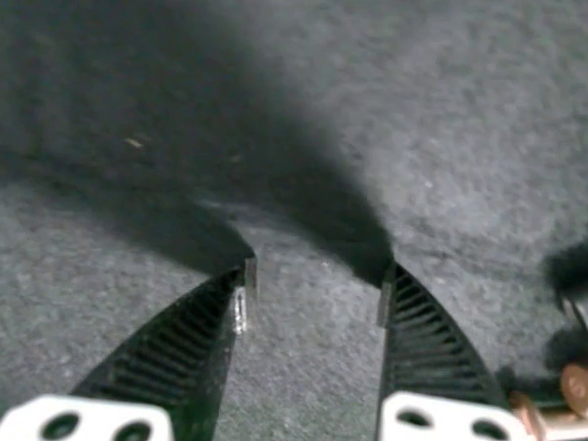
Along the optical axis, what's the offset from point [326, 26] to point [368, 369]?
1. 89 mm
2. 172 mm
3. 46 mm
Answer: 3.
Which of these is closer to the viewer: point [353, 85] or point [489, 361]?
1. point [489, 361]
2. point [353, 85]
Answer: 2.
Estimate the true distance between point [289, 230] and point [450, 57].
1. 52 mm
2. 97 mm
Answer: 1.
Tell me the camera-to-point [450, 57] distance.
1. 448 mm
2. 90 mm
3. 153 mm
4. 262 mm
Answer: 2.
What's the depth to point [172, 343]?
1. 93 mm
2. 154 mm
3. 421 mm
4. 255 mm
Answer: 1.
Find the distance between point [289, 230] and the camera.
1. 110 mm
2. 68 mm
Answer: 1.
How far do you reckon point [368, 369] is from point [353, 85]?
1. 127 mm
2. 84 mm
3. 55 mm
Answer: 2.
